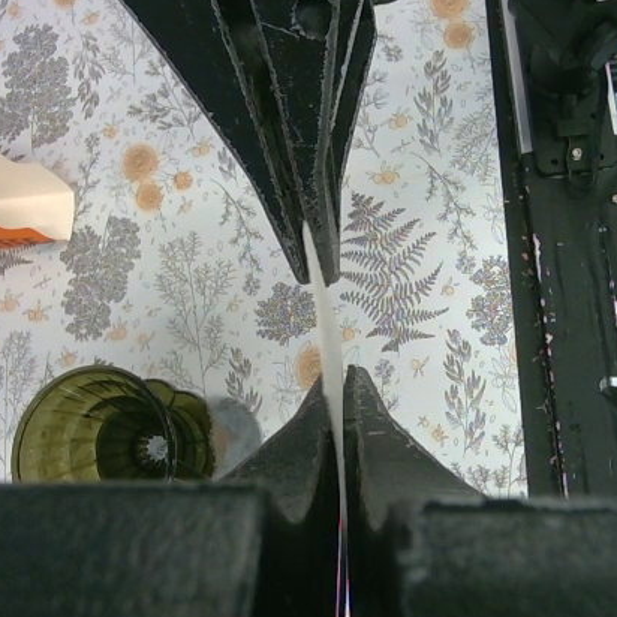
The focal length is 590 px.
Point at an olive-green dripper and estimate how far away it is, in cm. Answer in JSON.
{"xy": [96, 424], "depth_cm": 38.6}
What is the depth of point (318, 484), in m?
0.079
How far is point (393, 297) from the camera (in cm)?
53.8
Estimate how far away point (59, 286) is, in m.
0.597
